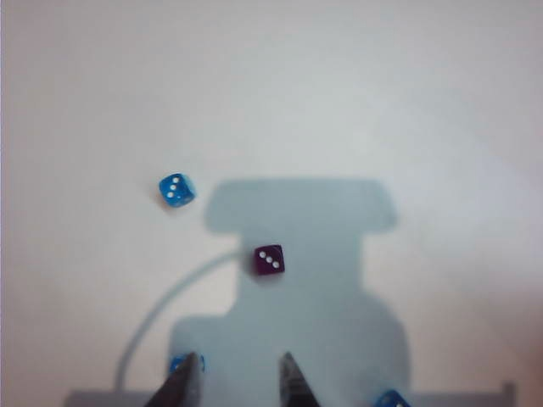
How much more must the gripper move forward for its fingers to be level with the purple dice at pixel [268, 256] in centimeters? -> 6.4 cm
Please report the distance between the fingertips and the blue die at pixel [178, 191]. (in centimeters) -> 9.2 cm
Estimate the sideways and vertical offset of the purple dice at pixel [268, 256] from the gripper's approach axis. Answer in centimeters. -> right by 0.4 cm and down by 2.2 cm
